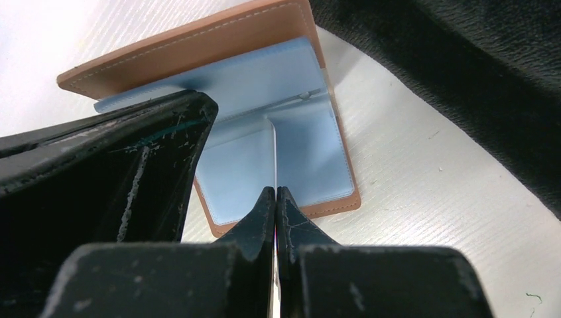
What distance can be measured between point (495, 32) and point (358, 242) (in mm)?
134

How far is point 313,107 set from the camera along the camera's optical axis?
17.0cm

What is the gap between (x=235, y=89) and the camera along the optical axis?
136 mm

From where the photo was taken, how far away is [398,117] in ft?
0.54

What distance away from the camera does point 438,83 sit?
14.0 centimetres

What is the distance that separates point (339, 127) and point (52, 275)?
14.5 cm

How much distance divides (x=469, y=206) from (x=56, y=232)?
7.81 inches

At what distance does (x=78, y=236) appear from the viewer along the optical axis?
8.4 cm

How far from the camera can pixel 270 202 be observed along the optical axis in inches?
4.58

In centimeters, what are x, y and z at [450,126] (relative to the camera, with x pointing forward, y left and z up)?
(16.2, -9.7, 1.8)

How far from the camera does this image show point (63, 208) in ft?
0.26

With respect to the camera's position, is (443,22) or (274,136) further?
(274,136)

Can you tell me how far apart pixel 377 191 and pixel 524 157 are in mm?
74

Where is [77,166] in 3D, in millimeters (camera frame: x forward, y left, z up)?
(79, 57, -2)

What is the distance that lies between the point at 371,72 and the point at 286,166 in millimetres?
75

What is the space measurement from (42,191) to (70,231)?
15mm

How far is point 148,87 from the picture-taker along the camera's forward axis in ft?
0.38

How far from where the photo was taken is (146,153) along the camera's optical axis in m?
0.10

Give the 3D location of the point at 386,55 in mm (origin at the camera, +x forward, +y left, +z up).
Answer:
(142, -53, 51)

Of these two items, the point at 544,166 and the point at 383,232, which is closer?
the point at 544,166

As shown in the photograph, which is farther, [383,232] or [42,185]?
[383,232]

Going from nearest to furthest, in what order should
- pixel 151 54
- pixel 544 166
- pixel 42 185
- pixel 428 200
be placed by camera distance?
pixel 42 185
pixel 151 54
pixel 544 166
pixel 428 200

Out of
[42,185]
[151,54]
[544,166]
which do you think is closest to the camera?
[42,185]
